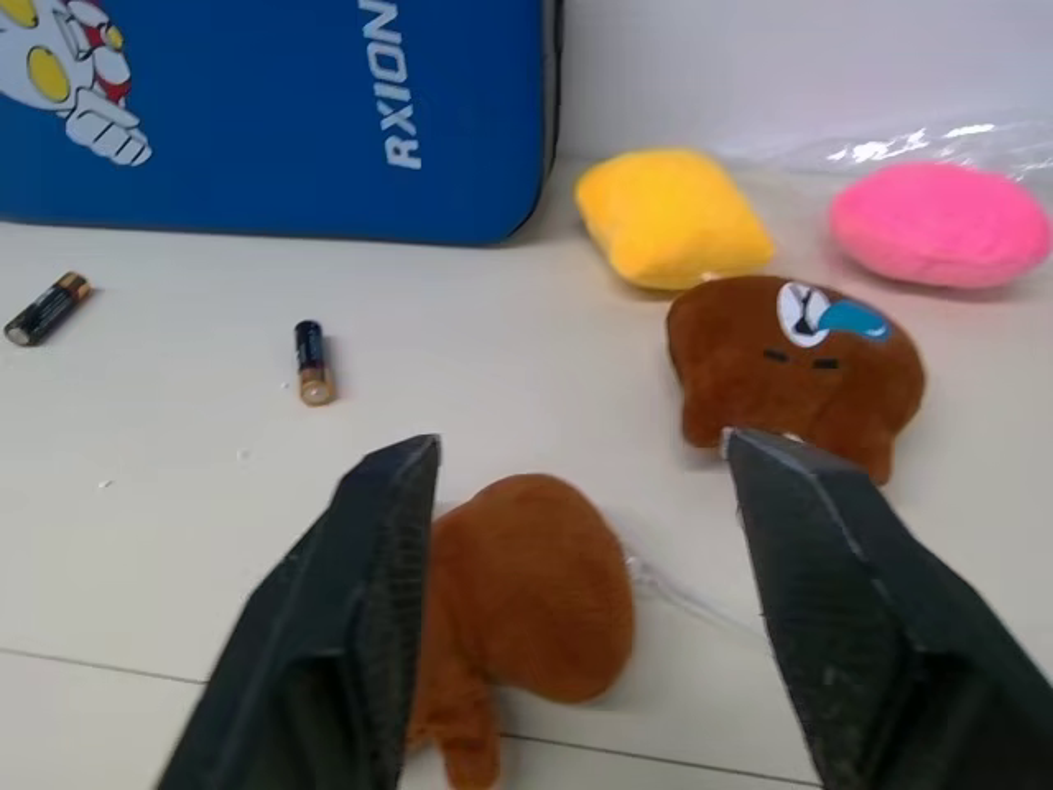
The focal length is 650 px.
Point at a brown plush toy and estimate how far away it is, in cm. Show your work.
Location: (777, 354)
Endpoints: (670, 348), (920, 398)
Apparent size = sqrt((920 - 670)^2 + (398 - 348)^2) = 255 px
True size: about 10.4 cm
Distance = focal length * true size / apparent size = 650 * 10.4 / 255 = 26.5 cm
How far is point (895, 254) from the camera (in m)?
0.359
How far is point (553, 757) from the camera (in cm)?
18.7
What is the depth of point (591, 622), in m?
0.187
